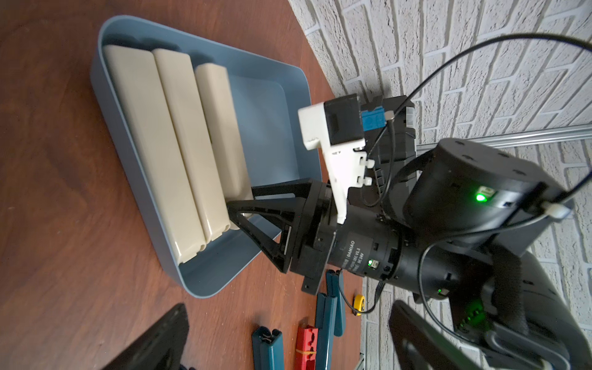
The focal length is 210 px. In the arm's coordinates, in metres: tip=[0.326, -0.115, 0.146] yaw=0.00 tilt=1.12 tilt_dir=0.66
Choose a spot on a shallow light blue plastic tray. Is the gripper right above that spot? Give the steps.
Shallow light blue plastic tray: pixel (268, 84)
Spot straight below the gripper: (169, 275)
Offset right in the image ≈ 0.142 m
Offset up in the image ≈ 0.221 m
Image right, in the arm's axes = (cos(yaw), sin(yaw)) = (cos(0.00), sin(0.00)) = (1.000, 0.000)
Image up, in the arm's axes = (-sin(yaw), cos(yaw)) = (0.000, 1.000)
Move = offset right * image right + offset up * image up = 0.142 * (1.000, 0.000) + 0.221 * (0.000, 1.000) = (0.142, 0.221) m
Goal = tip + move = (0.326, -0.115) + (0.142, 0.221) = (0.468, 0.106) m
Length of the move = sqrt(0.142^2 + 0.221^2) = 0.263 m
Lined up (within 0.02 m)? 0.263 >= 0.02, so no
